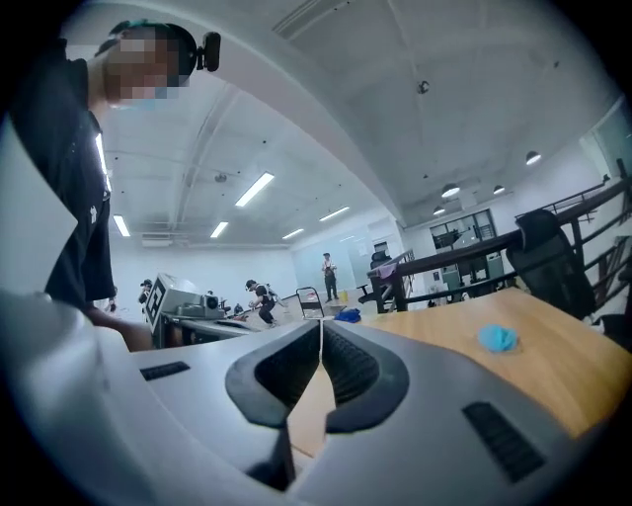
[request] Which is nearest the camera out of pixel 268,275 and pixel 210,159?
[reply] pixel 210,159
[request] hey which is further back, pixel 299,272 or pixel 203,193
[reply] pixel 299,272
[request] Estimate, in the real 3D scene, the distance from pixel 210,159 to pixel 299,272. No need to be exact. Write numbers in words.
[reply] five hundred eighty-six centimetres
[request] Looking at this photo, what's the depth of pixel 313,228? No need to be exact. Write numbers in words.
[reply] six hundred eighty centimetres
[request] Pixel 283,191 — depth? No need to be exact. Write numbers in words.
[reply] four hundred forty-one centimetres
[request] Based on this photo, what's the distance between pixel 203,193 and pixel 268,275? No need to be exact. Write numbers in words.
[reply] four hundred fifty-two centimetres
